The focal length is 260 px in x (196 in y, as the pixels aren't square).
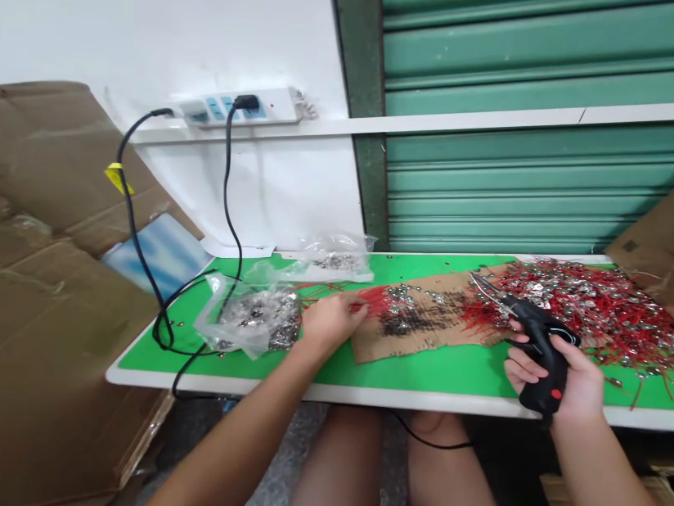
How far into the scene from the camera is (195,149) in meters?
0.522

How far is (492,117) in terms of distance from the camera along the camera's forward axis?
364 millimetres

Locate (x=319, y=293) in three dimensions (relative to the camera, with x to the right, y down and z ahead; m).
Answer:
(-0.036, 0.113, 0.535)

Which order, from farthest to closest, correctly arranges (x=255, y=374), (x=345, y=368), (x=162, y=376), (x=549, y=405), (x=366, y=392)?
(x=162, y=376) → (x=255, y=374) → (x=345, y=368) → (x=366, y=392) → (x=549, y=405)

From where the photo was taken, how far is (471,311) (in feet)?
1.365

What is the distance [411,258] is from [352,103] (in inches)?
15.21

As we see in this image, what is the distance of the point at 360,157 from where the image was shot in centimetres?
46.3

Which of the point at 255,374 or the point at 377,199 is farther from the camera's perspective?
the point at 377,199

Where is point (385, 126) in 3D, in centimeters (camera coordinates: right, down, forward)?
(7.7, -25.9, 40.8)

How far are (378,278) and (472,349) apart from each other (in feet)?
0.812

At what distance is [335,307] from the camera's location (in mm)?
383

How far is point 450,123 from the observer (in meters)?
0.382

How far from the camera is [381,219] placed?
1.863 ft

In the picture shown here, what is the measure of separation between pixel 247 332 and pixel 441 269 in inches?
15.94

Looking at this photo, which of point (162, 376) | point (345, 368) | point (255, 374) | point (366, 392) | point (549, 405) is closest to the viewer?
point (549, 405)

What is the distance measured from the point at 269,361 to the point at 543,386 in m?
0.394

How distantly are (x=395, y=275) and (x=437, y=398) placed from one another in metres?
0.296

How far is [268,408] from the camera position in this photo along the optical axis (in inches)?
10.50

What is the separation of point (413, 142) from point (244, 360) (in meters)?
0.566

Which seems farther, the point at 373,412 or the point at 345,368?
the point at 373,412

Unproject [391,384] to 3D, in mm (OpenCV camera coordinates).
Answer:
(79, 252, 345)

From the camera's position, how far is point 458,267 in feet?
1.737
